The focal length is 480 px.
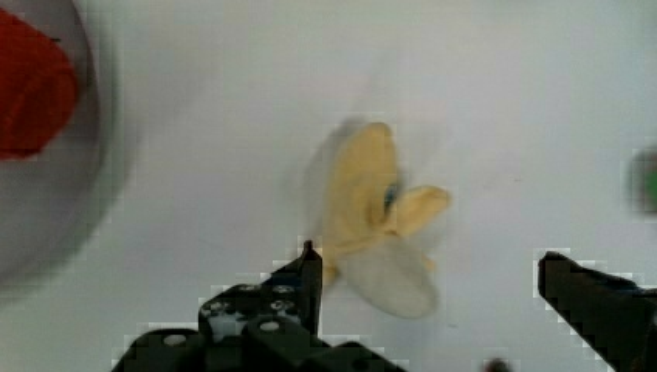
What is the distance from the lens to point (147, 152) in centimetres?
29.1

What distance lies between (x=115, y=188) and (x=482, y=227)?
0.22 m

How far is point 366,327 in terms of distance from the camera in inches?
10.61

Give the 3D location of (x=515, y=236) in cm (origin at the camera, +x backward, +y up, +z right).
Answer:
(-26.5, -3.1, 10.0)

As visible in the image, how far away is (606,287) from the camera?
0.436 ft

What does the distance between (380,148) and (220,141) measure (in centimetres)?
9.7

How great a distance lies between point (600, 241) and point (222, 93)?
0.23 m

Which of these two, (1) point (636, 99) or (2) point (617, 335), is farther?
(1) point (636, 99)

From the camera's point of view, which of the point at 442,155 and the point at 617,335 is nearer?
the point at 617,335

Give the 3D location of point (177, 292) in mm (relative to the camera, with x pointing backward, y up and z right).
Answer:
(-282, -66, -93)

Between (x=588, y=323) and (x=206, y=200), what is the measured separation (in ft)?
0.69

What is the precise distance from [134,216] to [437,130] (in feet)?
0.61

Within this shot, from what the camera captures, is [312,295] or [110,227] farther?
[110,227]

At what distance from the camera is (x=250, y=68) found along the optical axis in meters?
0.29

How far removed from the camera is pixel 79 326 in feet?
0.94

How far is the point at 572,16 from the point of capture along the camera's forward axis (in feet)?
0.90

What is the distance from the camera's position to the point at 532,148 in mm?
269

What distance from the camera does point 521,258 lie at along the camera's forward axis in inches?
10.38

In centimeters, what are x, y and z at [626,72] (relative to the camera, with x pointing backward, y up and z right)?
(-26.6, 6.0, 16.2)

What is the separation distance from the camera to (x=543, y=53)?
0.897ft

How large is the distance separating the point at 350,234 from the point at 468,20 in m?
0.14
